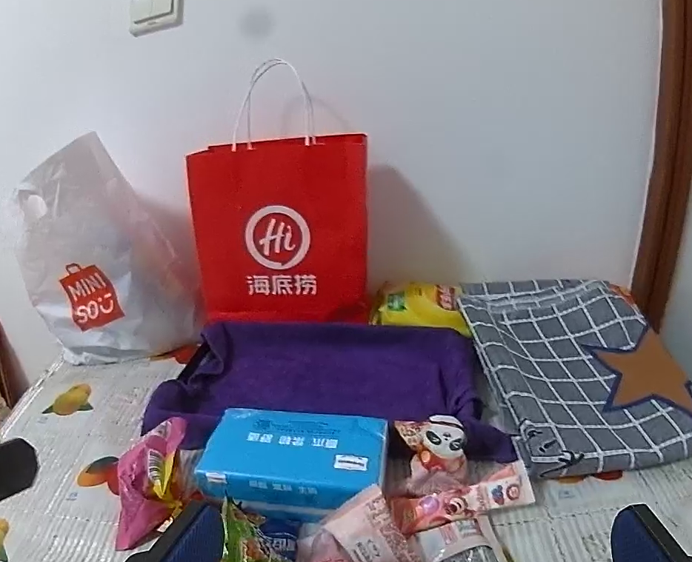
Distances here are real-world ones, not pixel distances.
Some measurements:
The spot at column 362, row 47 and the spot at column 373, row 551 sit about 0.621 m from each other.
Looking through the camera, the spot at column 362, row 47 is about 0.601 m away.
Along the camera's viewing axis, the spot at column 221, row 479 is 0.336 m out.
